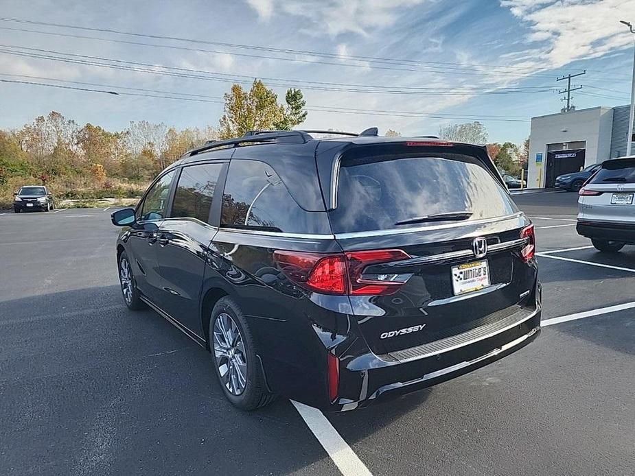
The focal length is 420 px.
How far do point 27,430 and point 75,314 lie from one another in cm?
262

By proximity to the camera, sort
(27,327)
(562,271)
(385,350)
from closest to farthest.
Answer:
(385,350) < (27,327) < (562,271)

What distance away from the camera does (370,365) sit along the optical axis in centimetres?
220

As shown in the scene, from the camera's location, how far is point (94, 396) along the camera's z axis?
317 cm

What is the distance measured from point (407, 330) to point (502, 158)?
2380 inches

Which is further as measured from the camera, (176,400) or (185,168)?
(185,168)

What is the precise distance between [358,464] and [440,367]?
0.70 meters

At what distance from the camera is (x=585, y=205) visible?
23.5ft

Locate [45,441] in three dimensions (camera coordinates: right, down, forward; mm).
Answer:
(-1682, 1259, 2623)

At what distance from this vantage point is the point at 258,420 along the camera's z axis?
279 centimetres

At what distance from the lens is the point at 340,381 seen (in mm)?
2199

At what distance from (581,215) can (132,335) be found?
23.6 ft

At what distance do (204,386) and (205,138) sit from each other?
200 ft

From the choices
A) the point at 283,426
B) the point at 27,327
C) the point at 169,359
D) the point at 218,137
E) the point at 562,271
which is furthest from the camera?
the point at 218,137

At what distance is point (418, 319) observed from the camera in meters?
2.34

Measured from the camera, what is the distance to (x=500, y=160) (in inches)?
2217

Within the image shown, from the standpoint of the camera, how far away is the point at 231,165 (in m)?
3.19

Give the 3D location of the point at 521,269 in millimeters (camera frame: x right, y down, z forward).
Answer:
(1380, 211, 2869)

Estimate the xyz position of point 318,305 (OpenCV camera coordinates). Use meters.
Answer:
(0.01, 0.35, 2.21)

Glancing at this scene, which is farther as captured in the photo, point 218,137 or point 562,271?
point 218,137

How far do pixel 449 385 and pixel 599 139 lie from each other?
3477cm

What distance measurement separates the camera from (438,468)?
90.5 inches

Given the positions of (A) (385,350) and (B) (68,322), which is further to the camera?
(B) (68,322)
